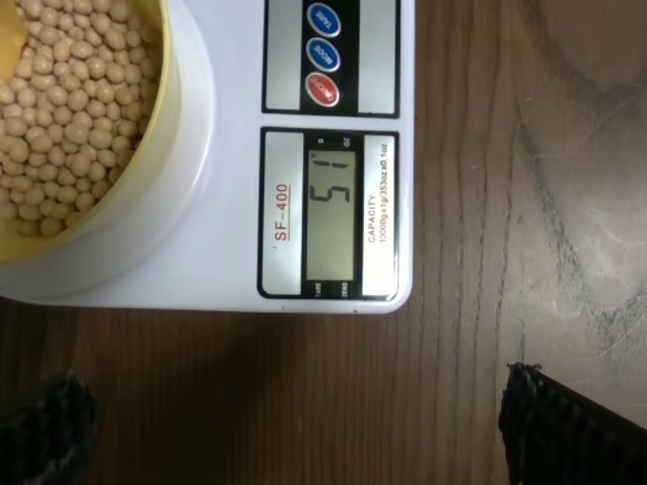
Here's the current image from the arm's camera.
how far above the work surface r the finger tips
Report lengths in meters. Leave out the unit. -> 0.096
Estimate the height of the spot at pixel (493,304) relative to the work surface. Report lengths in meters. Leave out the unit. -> 0.000
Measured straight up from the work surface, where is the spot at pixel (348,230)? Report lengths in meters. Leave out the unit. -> 0.018
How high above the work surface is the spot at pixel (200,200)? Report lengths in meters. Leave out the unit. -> 0.023
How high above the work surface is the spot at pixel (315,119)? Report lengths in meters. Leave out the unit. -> 0.019
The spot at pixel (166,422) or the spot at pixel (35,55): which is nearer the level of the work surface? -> spot at pixel (166,422)
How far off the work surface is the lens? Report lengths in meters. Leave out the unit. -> 0.192
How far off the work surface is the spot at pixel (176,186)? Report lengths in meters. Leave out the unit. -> 0.035
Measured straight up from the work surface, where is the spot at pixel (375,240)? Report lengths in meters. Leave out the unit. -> 0.017
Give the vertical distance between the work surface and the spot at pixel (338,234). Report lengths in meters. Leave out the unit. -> 0.018
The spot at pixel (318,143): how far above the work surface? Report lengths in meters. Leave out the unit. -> 0.019
